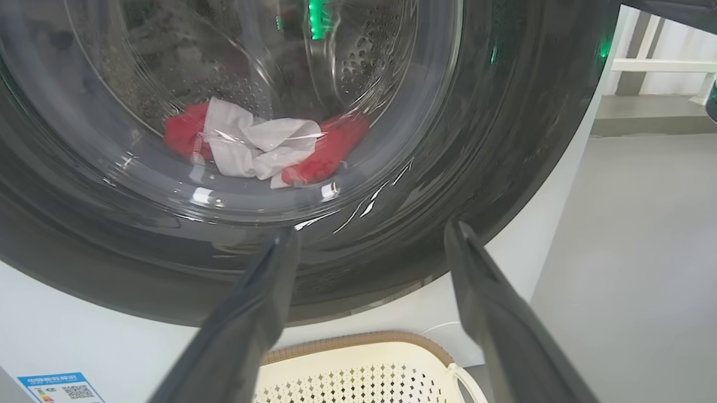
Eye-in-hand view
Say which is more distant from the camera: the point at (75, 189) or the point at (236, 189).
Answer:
the point at (236, 189)
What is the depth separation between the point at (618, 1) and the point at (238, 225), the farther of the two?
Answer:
0.134 m
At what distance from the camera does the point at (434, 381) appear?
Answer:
0.413 m
